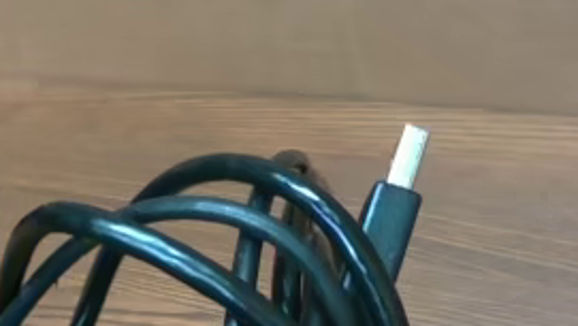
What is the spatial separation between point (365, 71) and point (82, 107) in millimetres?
306

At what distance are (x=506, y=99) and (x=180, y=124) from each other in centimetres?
29.8

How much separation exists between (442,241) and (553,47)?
17.8 cm

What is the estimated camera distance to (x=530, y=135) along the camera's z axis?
57.5 centimetres

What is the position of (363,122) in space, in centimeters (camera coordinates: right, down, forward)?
(6.5, -3.5, 62.6)

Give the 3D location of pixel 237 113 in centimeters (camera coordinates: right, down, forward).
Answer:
(-5.0, -4.7, 66.8)

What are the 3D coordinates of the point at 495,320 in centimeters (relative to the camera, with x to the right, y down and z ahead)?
(13.3, 10.2, 45.2)

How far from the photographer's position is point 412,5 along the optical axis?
0.57 meters

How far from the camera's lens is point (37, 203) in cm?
62.1

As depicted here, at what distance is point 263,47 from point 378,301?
1.853ft

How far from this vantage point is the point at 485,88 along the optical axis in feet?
1.96

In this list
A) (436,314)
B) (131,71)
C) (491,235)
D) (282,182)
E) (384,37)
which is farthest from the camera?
(131,71)

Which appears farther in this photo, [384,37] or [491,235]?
[384,37]

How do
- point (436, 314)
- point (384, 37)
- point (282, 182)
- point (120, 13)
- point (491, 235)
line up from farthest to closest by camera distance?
point (120, 13) → point (384, 37) → point (491, 235) → point (436, 314) → point (282, 182)

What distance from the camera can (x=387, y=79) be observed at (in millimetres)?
627

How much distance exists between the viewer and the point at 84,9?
0.70 meters

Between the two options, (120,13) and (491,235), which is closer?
(491,235)

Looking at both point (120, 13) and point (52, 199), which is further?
point (120, 13)

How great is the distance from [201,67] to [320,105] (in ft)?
0.43

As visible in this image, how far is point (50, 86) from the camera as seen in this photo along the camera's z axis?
77.2 cm

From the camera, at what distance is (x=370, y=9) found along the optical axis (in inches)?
23.16

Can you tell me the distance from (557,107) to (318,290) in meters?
0.53

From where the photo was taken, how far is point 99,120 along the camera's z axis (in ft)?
2.30
